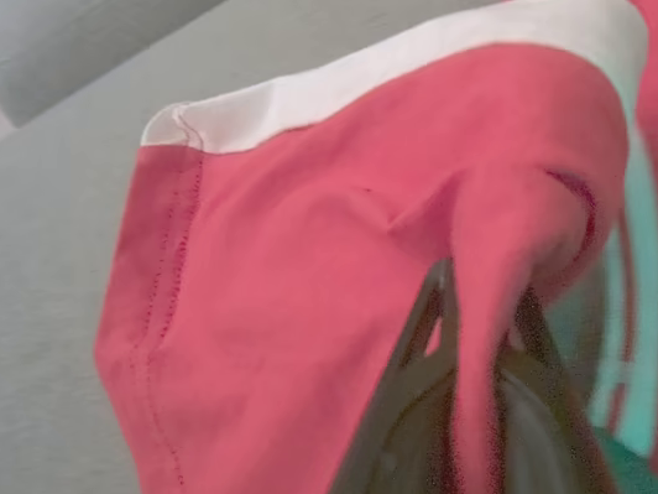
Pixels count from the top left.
<question>Depth to the spot at pixel (234,110), please.
[A] 29 cm
[B] 7 cm
[C] 18 cm
[D] 11 cm</question>
<answer>[C] 18 cm</answer>
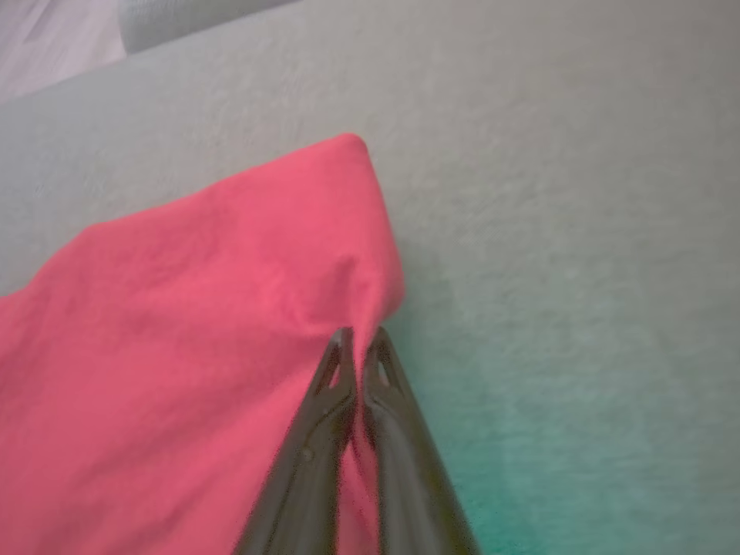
<question>Depth to the spot at pixel (356,31), please.
[A] 24 cm
[B] 11 cm
[C] 16 cm</question>
<answer>[A] 24 cm</answer>
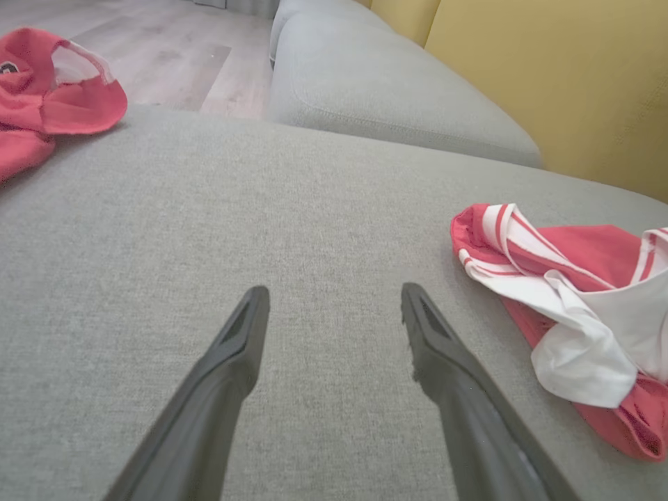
<question>Depth to the spot at pixel (315,312), please.
[A] 31 cm
[B] 19 cm</question>
<answer>[B] 19 cm</answer>
